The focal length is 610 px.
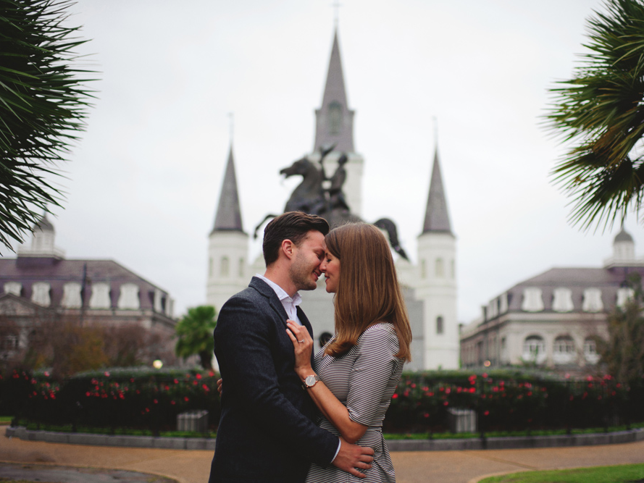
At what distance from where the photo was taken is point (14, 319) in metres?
34.4

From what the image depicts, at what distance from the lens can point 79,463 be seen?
9.27m

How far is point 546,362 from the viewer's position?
59942 mm

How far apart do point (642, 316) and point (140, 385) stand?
32598mm

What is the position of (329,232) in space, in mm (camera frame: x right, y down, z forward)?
(36, -42, 2978)

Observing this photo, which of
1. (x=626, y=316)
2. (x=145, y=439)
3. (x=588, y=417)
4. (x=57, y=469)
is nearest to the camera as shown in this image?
(x=57, y=469)

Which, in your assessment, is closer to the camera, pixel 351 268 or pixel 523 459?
pixel 351 268

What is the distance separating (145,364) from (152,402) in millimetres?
22898

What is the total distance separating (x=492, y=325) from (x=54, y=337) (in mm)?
55156

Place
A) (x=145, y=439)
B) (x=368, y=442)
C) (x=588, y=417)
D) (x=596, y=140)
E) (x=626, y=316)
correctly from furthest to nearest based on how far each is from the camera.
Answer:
(x=626, y=316) > (x=588, y=417) > (x=145, y=439) > (x=596, y=140) > (x=368, y=442)

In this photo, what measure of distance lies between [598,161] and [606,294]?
62.1m

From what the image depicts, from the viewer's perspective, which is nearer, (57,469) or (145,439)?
(57,469)

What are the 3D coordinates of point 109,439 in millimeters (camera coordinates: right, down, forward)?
(-3881, 3631, 11327)

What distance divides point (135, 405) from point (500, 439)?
7.14m

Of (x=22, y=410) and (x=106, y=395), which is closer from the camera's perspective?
(x=106, y=395)

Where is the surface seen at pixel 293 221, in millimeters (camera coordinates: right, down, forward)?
(-141, -95, 2996)

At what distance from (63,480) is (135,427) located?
5271mm

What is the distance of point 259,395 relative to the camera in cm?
256

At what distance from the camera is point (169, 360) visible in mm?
50143

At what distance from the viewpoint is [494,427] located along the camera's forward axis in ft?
40.4

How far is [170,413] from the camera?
1250 cm

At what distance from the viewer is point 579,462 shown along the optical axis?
9.69m

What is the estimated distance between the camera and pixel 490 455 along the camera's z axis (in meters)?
10.4
